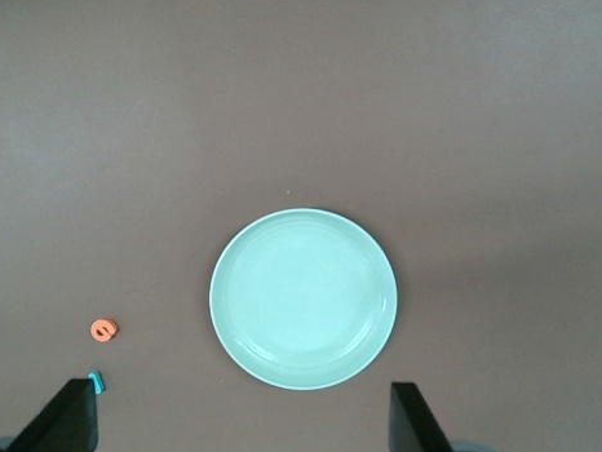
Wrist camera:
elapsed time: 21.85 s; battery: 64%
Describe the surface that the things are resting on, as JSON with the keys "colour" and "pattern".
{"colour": "greyish brown", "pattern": "plain"}
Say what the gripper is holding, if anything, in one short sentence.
The gripper isn't holding anything.
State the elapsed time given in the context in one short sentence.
The elapsed time is 21.85 s.
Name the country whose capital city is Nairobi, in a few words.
Kenya
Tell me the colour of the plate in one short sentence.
The plate is a pale turquoise.
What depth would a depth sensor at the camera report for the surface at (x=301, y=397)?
23 in.
